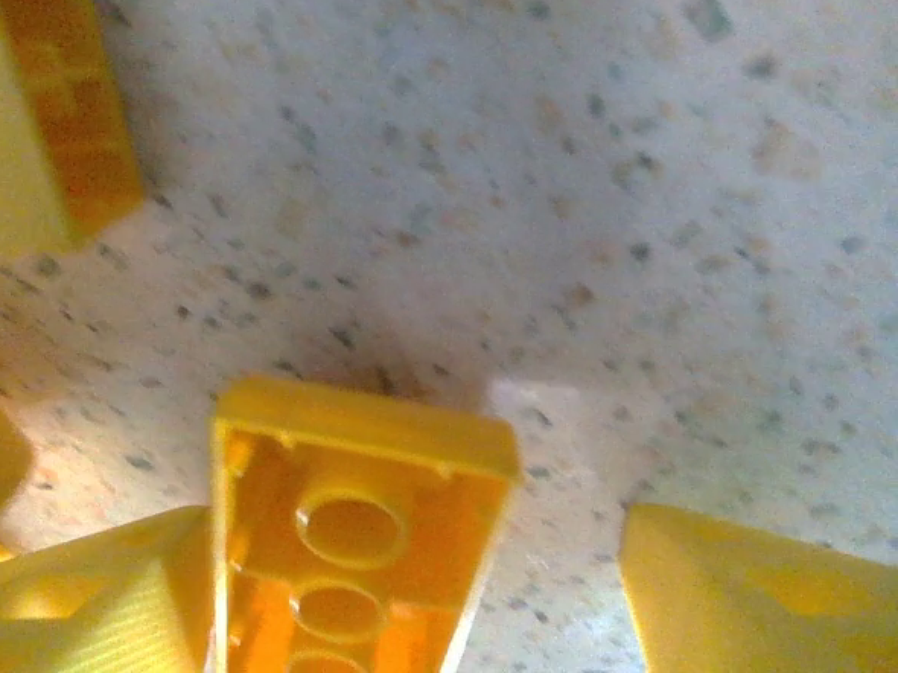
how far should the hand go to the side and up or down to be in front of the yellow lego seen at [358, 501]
Left 0.9 cm; up 1.1 cm.
